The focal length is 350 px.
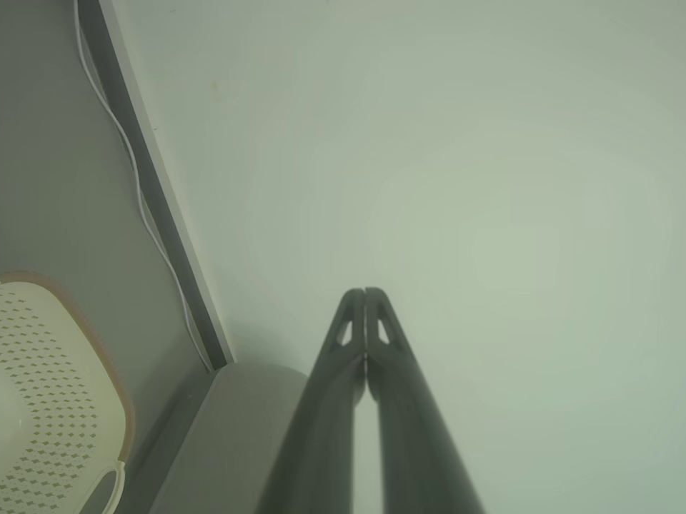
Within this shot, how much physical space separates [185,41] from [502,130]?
1.921 ft

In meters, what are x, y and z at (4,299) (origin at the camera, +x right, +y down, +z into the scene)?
(-0.351, 0.044, 0.369)

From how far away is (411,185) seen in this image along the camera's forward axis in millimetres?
691

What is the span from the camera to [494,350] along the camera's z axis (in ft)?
2.784

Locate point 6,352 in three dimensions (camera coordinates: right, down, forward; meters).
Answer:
(-0.400, 0.113, 0.419)

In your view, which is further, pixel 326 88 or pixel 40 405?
pixel 326 88

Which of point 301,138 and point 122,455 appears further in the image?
point 301,138

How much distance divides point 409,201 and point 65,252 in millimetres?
606

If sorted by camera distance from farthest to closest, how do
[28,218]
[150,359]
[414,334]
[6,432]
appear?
[414,334] → [150,359] → [28,218] → [6,432]

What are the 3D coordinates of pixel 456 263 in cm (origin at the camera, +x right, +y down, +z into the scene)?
(25.7, 1.5, 75.6)

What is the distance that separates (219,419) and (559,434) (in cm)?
94.5

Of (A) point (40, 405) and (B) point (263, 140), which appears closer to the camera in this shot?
(A) point (40, 405)

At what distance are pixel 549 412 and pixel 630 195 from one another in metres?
0.628

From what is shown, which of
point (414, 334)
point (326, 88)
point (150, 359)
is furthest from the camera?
point (414, 334)

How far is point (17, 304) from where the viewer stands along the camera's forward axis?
0.374m

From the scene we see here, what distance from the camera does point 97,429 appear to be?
0.464 m

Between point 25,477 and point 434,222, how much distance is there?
759 millimetres

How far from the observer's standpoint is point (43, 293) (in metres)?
0.372

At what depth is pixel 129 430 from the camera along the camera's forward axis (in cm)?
46.8

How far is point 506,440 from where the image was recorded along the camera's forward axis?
3.231 ft

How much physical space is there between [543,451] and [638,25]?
110.0 centimetres

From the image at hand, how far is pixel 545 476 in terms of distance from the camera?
1035 mm

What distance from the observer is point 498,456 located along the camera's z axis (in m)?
1.022
